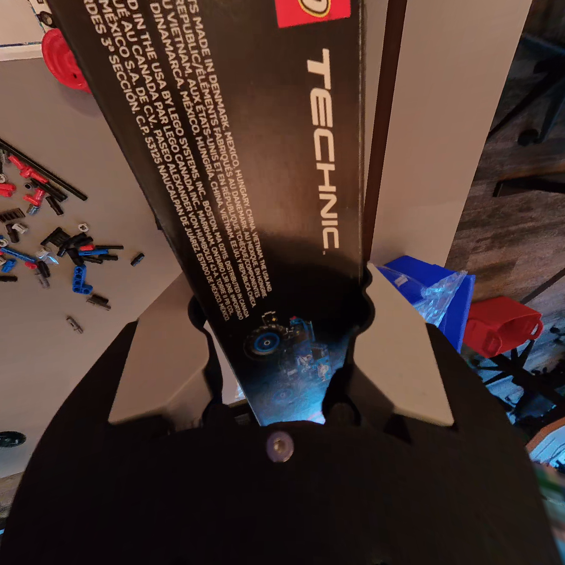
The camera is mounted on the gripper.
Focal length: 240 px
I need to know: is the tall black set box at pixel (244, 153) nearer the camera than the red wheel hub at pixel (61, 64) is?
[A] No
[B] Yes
B
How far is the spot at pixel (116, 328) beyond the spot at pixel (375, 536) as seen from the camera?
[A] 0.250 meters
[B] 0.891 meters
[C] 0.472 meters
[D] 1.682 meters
A
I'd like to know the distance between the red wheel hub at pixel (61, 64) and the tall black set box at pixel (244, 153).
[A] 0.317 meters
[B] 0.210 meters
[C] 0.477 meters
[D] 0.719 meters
B
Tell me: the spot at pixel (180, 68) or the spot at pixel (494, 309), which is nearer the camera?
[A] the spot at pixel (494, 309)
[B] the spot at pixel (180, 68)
B
